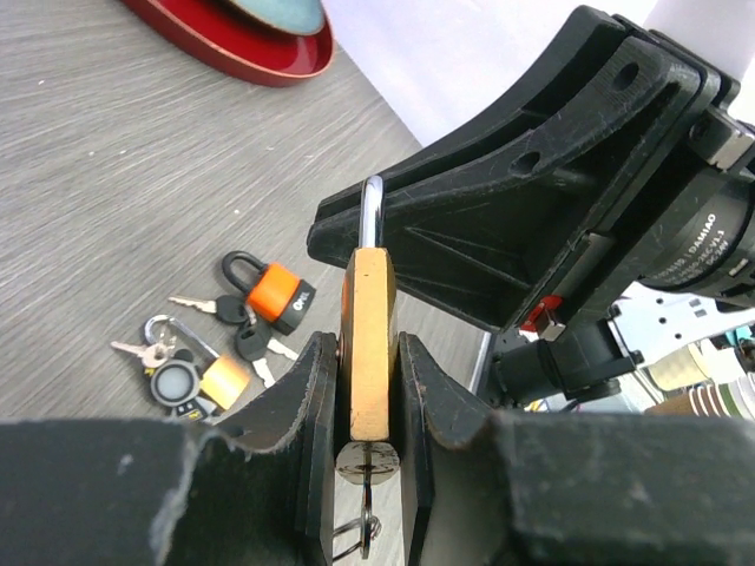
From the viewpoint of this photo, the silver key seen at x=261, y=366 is 32.8 cm away.
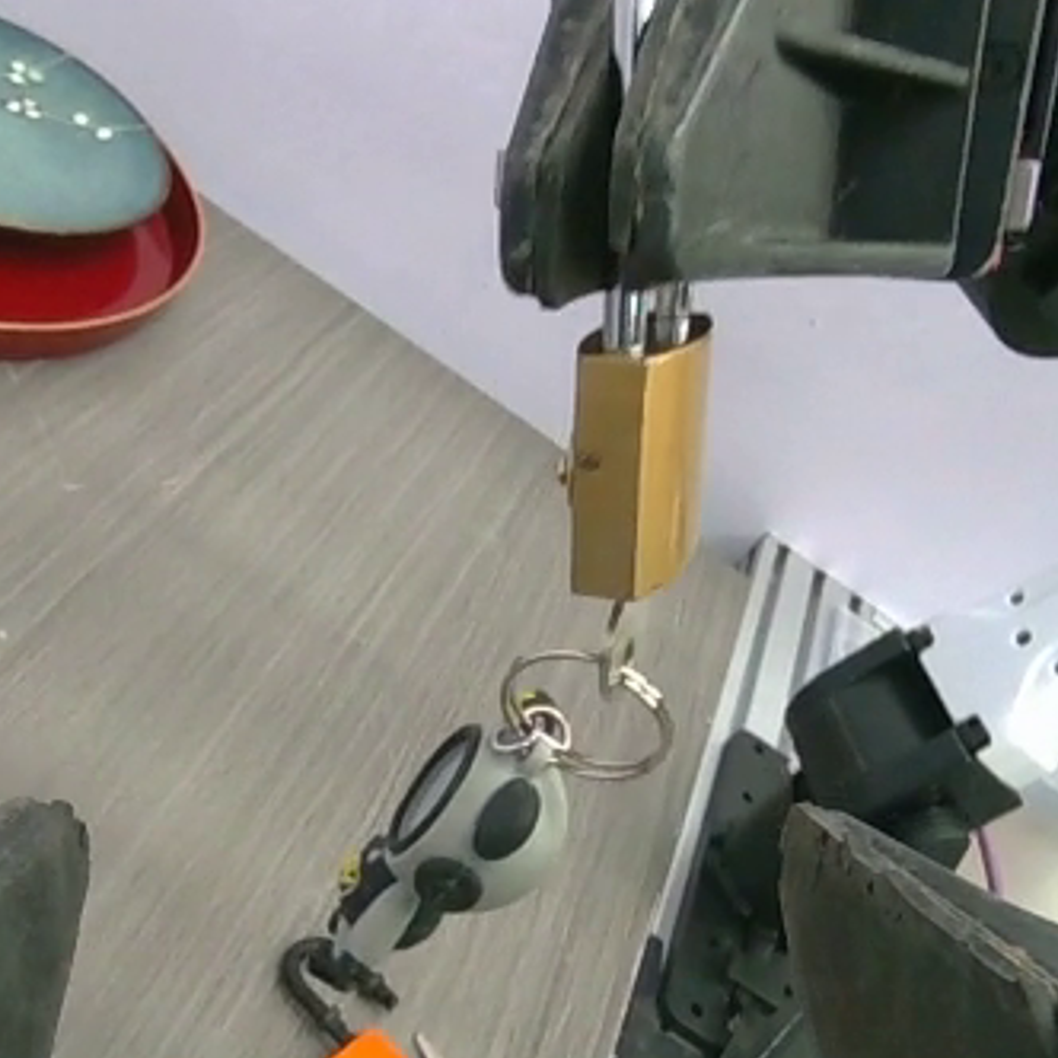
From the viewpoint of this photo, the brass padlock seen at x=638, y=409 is 12.4 cm away.
